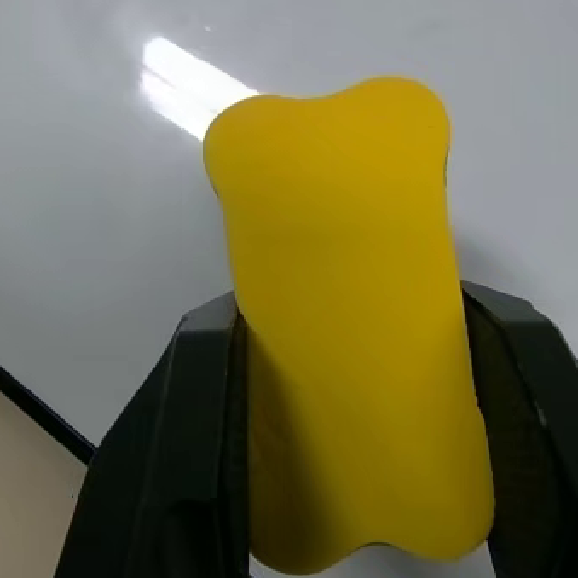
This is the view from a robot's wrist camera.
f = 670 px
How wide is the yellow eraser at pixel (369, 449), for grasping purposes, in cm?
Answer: 3cm.
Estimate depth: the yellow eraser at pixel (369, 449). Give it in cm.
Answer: 8cm.
